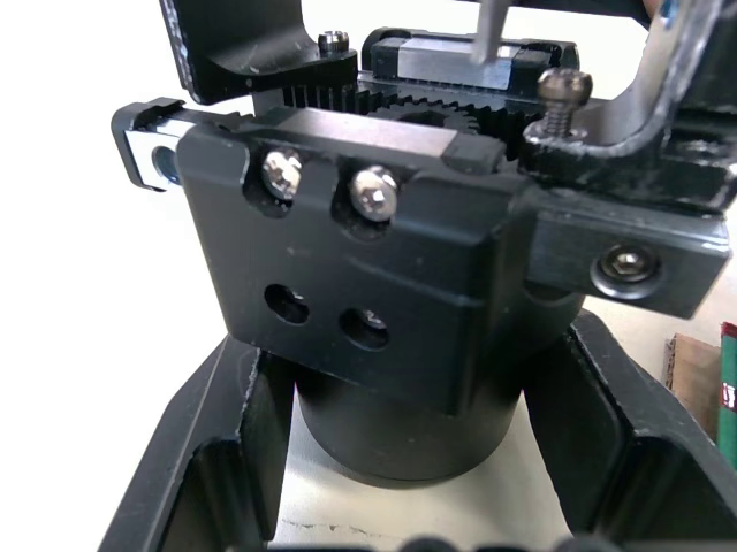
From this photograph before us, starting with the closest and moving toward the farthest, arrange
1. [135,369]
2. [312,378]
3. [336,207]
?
[336,207], [312,378], [135,369]

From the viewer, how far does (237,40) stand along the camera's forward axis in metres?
0.070

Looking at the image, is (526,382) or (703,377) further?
(703,377)

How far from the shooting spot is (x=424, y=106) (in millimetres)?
67

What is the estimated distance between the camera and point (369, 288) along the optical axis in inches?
2.14

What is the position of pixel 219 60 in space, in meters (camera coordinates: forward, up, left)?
(0.069, 0.033, 0.023)

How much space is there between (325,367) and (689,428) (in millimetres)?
49

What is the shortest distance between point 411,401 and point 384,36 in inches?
2.35

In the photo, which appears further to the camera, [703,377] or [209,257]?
[703,377]

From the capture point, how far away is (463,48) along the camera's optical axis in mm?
71

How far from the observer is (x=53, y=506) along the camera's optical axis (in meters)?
0.086

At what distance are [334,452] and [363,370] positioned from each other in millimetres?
35

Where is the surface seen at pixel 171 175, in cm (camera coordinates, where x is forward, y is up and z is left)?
(6.9, 1.5, 3.0)

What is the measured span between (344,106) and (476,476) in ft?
0.252

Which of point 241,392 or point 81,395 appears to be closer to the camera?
point 241,392

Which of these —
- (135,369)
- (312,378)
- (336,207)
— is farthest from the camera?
(135,369)

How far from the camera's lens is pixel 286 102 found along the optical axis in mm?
76

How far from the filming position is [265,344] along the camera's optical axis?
0.066 meters

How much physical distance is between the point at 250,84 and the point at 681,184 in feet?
0.202

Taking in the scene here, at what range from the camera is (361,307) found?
56mm

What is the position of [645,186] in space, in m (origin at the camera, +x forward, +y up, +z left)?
(0.053, 0.010, -0.033)

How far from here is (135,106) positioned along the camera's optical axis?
6.7 cm

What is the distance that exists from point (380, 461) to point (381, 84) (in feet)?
0.215
